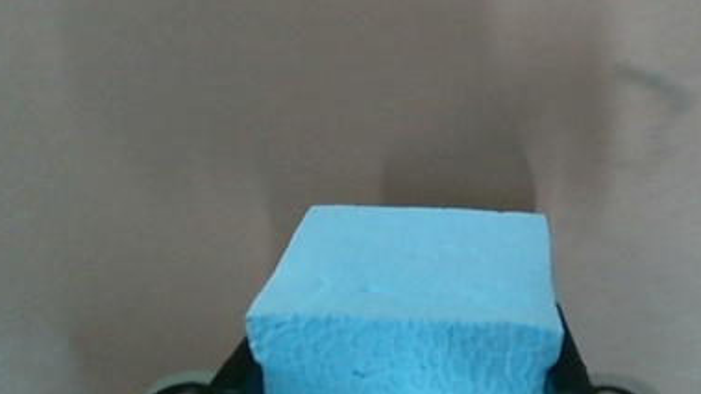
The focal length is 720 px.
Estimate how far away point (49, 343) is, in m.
0.217
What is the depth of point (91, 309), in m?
0.213
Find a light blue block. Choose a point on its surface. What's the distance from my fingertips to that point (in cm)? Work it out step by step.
Where the fingertips would meet: at (414, 364), depth ≈ 16.4 cm
Light blue block: at (405, 330), depth ≈ 13.4 cm
Forward = object depth − fingertip depth = 13.4 − 16.4 = -3.0 cm
Right of the fingertips ≈ 0.0 cm
Down from the fingertips ≈ -1.8 cm
Distance = √(forward² + right² + down²) = √((-3.0)² + 0.0² + (-1.8)²) = 3.5 cm
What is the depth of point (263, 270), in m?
0.203
